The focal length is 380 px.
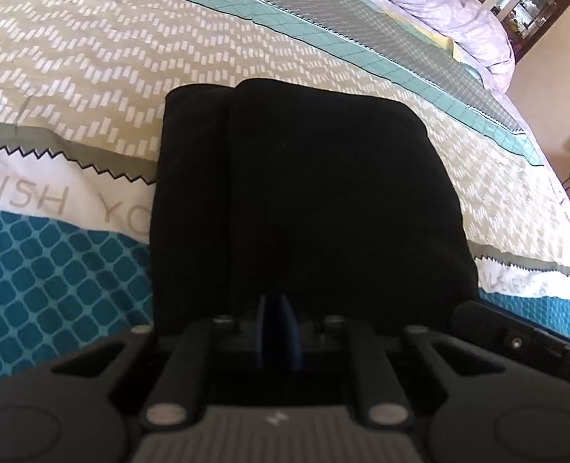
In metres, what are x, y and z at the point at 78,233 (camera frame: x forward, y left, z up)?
(0.162, 0.100, -0.002)

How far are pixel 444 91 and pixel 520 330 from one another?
0.587 metres

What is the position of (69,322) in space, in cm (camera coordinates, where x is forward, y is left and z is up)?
(13.7, 9.2, -4.0)

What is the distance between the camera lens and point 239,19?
1.266 ft

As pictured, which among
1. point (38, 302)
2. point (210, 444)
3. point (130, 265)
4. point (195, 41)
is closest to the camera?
point (210, 444)

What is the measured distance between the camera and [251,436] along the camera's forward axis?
0.178 feet

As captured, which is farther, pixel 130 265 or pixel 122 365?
pixel 130 265

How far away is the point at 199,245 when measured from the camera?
158mm

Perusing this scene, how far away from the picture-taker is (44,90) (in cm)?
19.9

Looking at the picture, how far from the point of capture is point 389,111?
229 millimetres

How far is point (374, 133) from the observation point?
0.686 feet

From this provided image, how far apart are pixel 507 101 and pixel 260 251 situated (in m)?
1.112

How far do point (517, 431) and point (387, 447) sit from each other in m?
0.024

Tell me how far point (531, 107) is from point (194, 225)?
7.100 ft

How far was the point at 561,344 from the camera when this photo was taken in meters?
0.120

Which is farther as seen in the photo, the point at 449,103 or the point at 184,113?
the point at 449,103

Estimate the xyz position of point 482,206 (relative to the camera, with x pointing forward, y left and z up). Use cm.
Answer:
(41.0, -24.0, 2.9)

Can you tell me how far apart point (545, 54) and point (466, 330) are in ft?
7.408

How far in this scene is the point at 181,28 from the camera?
31.5 cm

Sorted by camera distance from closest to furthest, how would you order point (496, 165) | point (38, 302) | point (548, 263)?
point (38, 302)
point (548, 263)
point (496, 165)

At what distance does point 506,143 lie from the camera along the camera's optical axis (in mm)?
642

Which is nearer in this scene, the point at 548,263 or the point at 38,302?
the point at 38,302

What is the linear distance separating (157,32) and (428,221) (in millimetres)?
284
